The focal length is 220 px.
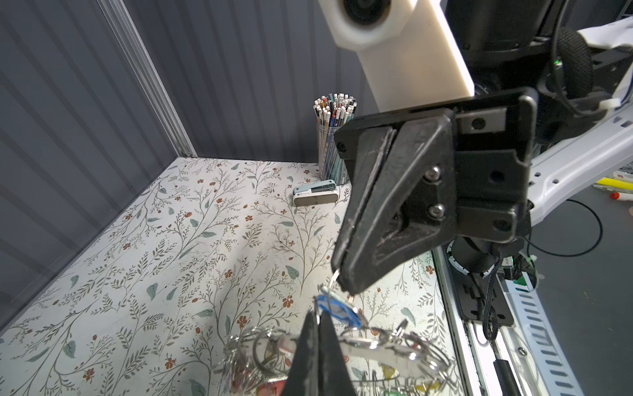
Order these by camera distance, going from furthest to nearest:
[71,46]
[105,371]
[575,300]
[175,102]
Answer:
[175,102], [71,46], [575,300], [105,371]

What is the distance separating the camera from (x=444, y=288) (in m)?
0.374

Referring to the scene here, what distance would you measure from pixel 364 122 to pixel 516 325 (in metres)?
0.387

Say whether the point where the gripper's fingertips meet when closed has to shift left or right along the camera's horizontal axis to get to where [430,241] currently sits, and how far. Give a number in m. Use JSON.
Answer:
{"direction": "right", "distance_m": 0.062}

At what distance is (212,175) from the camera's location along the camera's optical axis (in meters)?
0.625

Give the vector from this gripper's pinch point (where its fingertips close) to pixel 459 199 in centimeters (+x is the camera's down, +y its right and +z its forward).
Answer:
(-5.0, 8.1, 3.1)

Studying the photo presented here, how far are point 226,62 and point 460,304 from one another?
2.224ft

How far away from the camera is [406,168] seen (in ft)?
0.318

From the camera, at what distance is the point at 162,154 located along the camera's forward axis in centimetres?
67.7

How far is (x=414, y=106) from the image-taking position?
128 mm

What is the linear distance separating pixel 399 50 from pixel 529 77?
13.5cm

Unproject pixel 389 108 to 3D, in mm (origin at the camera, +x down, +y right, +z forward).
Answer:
(-52, 45, 137)

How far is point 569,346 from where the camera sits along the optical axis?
0.303 m

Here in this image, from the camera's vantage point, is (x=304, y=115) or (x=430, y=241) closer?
(x=430, y=241)

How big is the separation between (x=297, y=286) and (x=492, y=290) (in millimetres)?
297

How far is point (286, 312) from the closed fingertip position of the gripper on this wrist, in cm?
29.5

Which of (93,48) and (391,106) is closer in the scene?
(391,106)

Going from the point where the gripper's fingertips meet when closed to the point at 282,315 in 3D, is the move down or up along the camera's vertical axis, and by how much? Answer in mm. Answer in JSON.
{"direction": "down", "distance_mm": 125}

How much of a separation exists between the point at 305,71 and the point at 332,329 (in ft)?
1.826

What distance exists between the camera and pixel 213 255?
0.442m

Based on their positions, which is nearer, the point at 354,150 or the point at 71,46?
the point at 354,150

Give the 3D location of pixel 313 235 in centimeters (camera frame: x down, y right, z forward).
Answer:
(7.1, -0.6, 46.0)

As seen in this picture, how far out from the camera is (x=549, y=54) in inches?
6.14

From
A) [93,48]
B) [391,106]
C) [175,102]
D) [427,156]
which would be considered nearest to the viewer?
[427,156]

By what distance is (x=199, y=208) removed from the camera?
21.19 inches

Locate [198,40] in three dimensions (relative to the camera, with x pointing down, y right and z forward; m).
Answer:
(-0.351, -0.282, 0.528)

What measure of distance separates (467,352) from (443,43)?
368mm
